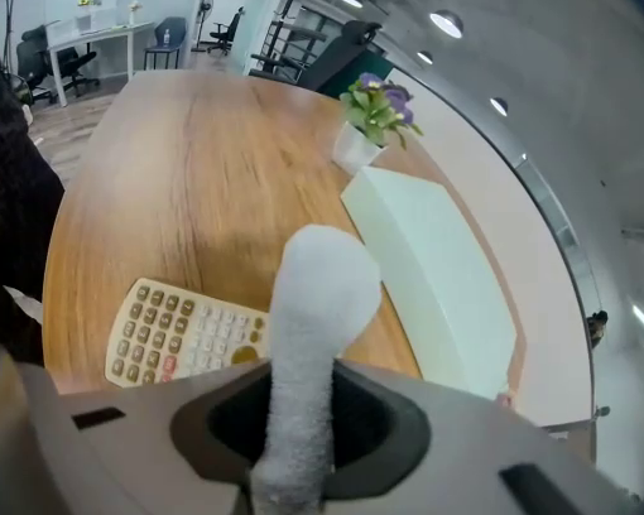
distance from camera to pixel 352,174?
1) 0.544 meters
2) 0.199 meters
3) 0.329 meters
3
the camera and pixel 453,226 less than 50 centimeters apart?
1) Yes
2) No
1
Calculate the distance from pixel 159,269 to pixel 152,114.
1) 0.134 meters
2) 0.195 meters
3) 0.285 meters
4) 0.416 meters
3
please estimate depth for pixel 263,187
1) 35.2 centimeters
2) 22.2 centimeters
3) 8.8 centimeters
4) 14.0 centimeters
2
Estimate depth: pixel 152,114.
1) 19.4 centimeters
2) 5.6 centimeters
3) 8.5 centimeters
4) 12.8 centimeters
1
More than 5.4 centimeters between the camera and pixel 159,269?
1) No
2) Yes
2
